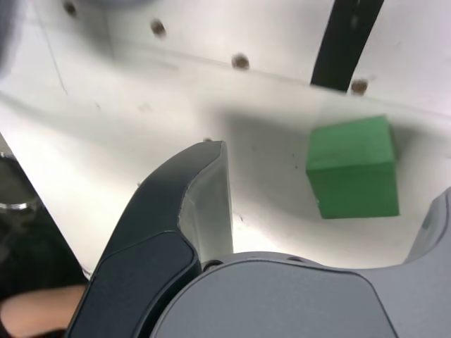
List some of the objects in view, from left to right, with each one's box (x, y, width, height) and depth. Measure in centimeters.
1. green cube: [307, 117, 92, 102], 13.1 cm
2. black strip: [311, 0, 72, 92], 12.6 cm

